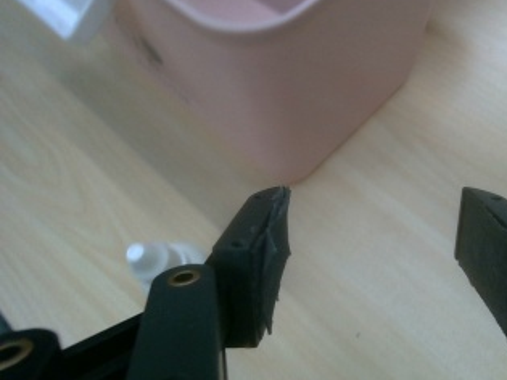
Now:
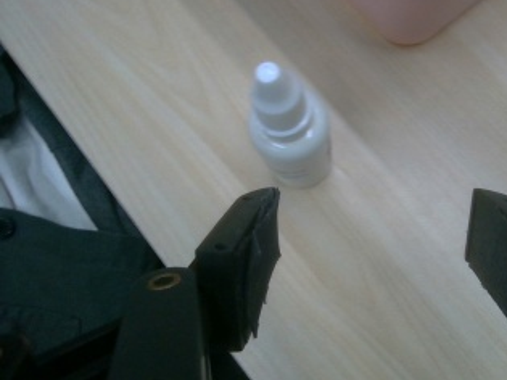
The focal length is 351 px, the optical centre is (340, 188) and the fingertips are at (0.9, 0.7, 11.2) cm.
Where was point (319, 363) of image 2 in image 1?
out of view
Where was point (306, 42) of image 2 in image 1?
[210, 191]
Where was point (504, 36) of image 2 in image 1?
[372, 165]
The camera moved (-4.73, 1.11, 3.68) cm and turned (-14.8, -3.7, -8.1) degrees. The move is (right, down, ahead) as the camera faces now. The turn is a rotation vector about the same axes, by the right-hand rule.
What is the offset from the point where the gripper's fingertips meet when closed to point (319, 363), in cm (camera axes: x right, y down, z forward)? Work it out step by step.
Same point in image 1: out of view, so can't triangulate
Depth by eye ≈ 16.0 cm
Right of the camera = (x - centre x) · depth / focal length = (319 - 340) · 16.0 / 351 = -1.0 cm
Down from the camera = (y - centre y) · depth / focal length = (363 - 188) · 16.0 / 351 = 8.0 cm
Offset = (right, down, depth) - fingertips = (-1.0, 8.0, 16.0) - (0.9, 0.7, 11.2) = (-1.9, 7.3, 4.8) cm
Is that point where the fingertips would close? no
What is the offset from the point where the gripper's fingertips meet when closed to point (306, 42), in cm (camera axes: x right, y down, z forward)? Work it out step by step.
Same point in image 1: (210, 191)
Lens distortion: small
Corrected for the turn = (210, 191) rotated by (14.8, 3.7, 8.1) degrees = (238, 82)
Parallax in x = 238 - 306 = -68 px
Pixels from centre = 238 - 340 = -102 px
Depth = (focal length · move right - pixels from centre · move ahead) / parallax = (351 · (-4.73) - (-102) · 3.68) / (-68) = (-1660.23 - (-375.36)) / (-68) = -1284.87 / (-68) = 18.9 cm
Right of the camera = (x - centre x) · depth / focal length = (306 - 340) · 18.9 / 351 = -1.8 cm
Down from the camera = (y - centre y) · depth / focal length = (42 - 188) · 18.9 / 351 = -7.9 cm
Offset = (right, down, depth) - fingertips = (-1.8, -7.9, 18.9) - (0.9, 0.7, 11.2) = (-2.7, -8.6, 7.7) cm
Is that point where the fingertips would close? no
